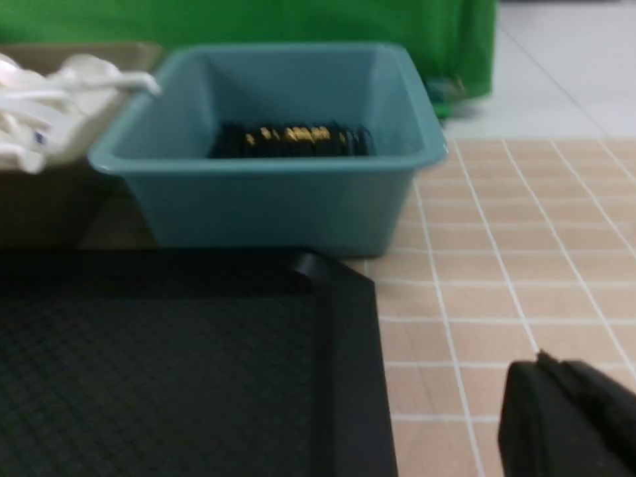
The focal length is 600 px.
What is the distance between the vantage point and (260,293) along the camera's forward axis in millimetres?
407

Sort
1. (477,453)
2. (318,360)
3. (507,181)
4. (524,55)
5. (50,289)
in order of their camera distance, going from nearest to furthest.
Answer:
(477,453), (318,360), (50,289), (507,181), (524,55)

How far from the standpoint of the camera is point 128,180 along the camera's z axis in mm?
387

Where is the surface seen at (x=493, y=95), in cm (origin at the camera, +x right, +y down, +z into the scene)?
(22.0, -17.9, 75.2)

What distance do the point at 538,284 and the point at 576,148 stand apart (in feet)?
0.83

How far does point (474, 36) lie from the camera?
63.0 centimetres

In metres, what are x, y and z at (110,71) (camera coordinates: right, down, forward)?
(-0.182, -0.146, 0.537)

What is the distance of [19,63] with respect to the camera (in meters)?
0.64

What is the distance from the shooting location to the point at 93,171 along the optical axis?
453 millimetres

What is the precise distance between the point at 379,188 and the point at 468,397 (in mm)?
142

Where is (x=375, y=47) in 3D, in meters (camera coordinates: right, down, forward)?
(0.056, -0.187, 0.593)

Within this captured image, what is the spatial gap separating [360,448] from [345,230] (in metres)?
0.19

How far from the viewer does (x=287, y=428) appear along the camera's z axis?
12.07 inches

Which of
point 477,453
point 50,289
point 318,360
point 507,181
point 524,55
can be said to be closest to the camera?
point 477,453

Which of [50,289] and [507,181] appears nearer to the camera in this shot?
[50,289]

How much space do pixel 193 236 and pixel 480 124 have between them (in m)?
0.38

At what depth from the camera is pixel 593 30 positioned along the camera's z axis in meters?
1.02

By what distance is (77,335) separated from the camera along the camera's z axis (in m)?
0.37

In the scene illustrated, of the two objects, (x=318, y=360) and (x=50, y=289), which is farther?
(x=50, y=289)

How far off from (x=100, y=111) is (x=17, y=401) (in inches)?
9.09

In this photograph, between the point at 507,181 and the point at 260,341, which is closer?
the point at 260,341

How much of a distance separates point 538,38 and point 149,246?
78.9 centimetres

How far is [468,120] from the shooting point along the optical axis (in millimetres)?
678
